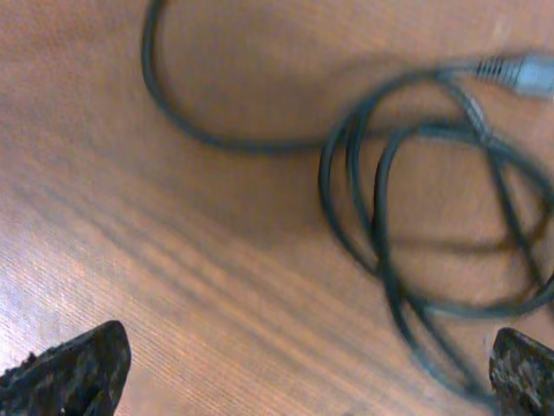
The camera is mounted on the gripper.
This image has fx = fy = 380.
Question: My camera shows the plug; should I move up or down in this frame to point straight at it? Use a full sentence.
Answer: To line up on the plug, the camera view shows the gripper should go up.

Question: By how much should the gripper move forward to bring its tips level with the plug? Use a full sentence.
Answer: The fingertips would draw level with the plug after a forward move of 151 mm.

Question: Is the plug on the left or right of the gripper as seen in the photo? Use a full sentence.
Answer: Relative to the end effector, the plug falls on the right.

